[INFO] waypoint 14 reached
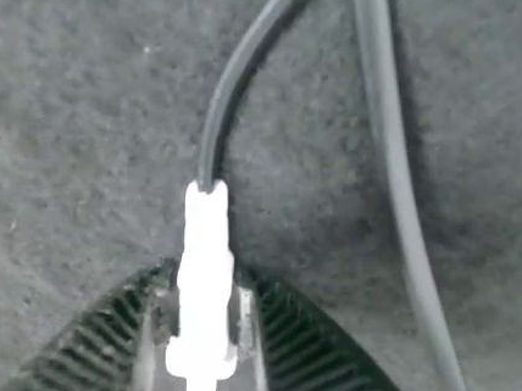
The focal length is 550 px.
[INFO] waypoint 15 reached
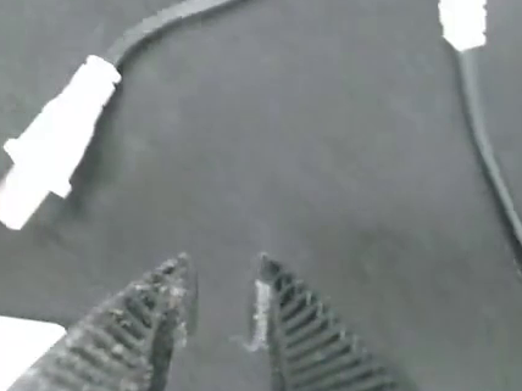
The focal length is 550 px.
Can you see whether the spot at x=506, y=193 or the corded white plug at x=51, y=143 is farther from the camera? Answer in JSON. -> {"result": "spot at x=506, y=193"}
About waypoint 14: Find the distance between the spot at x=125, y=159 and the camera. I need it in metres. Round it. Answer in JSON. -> {"result_m": 0.10}
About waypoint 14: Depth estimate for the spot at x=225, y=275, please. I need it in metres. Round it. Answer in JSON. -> {"result_m": 0.11}
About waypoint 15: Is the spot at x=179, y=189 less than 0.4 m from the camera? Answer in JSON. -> {"result": true}
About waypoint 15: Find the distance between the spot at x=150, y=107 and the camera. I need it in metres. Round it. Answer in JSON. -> {"result_m": 0.17}
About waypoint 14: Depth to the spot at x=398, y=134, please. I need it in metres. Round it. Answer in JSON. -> {"result_m": 0.09}
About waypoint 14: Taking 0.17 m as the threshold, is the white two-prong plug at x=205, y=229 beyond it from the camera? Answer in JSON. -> {"result": false}
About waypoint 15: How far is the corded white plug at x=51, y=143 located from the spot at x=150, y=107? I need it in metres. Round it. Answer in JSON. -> {"result_m": 0.03}
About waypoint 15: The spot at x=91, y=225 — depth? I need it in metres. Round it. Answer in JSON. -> {"result_m": 0.17}
